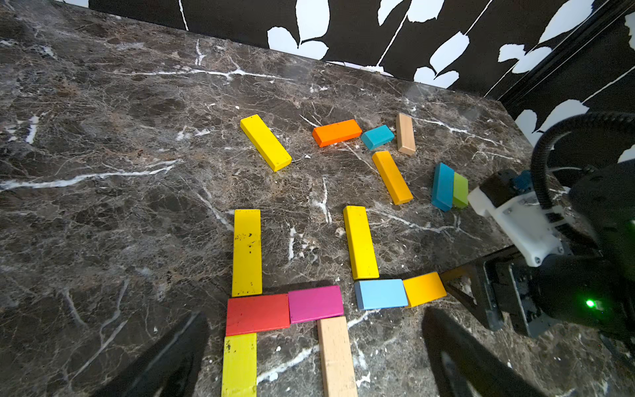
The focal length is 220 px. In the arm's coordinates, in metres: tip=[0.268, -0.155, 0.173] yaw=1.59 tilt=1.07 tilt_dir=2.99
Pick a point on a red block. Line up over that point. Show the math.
Red block: pixel (257, 314)
Going straight down, the gripper lands at: (265, 335)
Gap right in the image ~ -0.011 m
Gap up in the image ~ 0.016 m
Image right, in the arm's axes = (cos(yaw), sin(yaw)) = (cos(1.59), sin(1.59)) = (-0.019, 1.000)
Image up, in the arm's axes = (-sin(yaw), cos(yaw)) = (-1.000, -0.019)
Move = gap right * image right + gap up * image up = -0.011 * (-0.019, 1.000) + 0.016 * (-1.000, -0.019) = (-0.016, -0.011) m
New position = tip + move = (0.268, -0.155) + (-0.016, -0.011) = (0.252, -0.166) m
Distance to move = sqrt((-0.016)**2 + (-0.011)**2) = 0.019 m
Lined up to begin with (within 0.02 m)? 0.019 < 0.02, so yes
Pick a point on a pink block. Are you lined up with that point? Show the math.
Pink block: pixel (315, 304)
Going straight down, the gripper lands at: (265, 335)
Gap right in the image ~ 0.048 m
Gap up in the image ~ 0.026 m
Image right, in the arm's axes = (cos(yaw), sin(yaw)) = (cos(1.59), sin(1.59)) = (-0.019, 1.000)
Image up, in the arm's axes = (-sin(yaw), cos(yaw)) = (-1.000, -0.019)
Move = gap right * image right + gap up * image up = 0.048 * (-0.019, 1.000) + 0.026 * (-1.000, -0.019) = (-0.027, 0.048) m
New position = tip + move = (0.268, -0.155) + (-0.027, 0.048) = (0.241, -0.107) m
Distance to move = sqrt((-0.027)**2 + 0.048**2) = 0.055 m
Lined up (within 0.02 m)? 0.055 >= 0.02, so no
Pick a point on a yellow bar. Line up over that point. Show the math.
Yellow bar: pixel (246, 252)
Going straight down, the gripper lands at: (265, 335)
Gap right in the image ~ -0.030 m
Gap up in the image ~ 0.072 m
Image right, in the arm's axes = (cos(yaw), sin(yaw)) = (cos(1.59), sin(1.59)) = (-0.019, 1.000)
Image up, in the arm's axes = (-sin(yaw), cos(yaw)) = (-1.000, -0.019)
Move = gap right * image right + gap up * image up = -0.030 * (-0.019, 1.000) + 0.072 * (-1.000, -0.019) = (-0.071, -0.031) m
New position = tip + move = (0.268, -0.155) + (-0.071, -0.031) = (0.197, -0.186) m
Distance to move = sqrt((-0.071)**2 + (-0.031)**2) = 0.077 m
Lined up to begin with (within 0.02 m)? 0.077 >= 0.02, so no
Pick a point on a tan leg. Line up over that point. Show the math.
Tan leg: pixel (336, 357)
Going straight down, the gripper lands at: (265, 335)
Gap right in the image ~ 0.070 m
Gap up in the image ~ -0.017 m
Image right, in the arm's axes = (cos(yaw), sin(yaw)) = (cos(1.59), sin(1.59)) = (-0.019, 1.000)
Image up, in the arm's axes = (-sin(yaw), cos(yaw)) = (-1.000, -0.019)
Move = gap right * image right + gap up * image up = 0.070 * (-0.019, 1.000) + (-0.017) * (-1.000, -0.019) = (0.016, 0.070) m
New position = tip + move = (0.268, -0.155) + (0.016, 0.070) = (0.284, -0.085) m
Distance to move = sqrt(0.016**2 + 0.070**2) = 0.072 m
Lined up to begin with (within 0.02 m)? 0.072 >= 0.02, so no
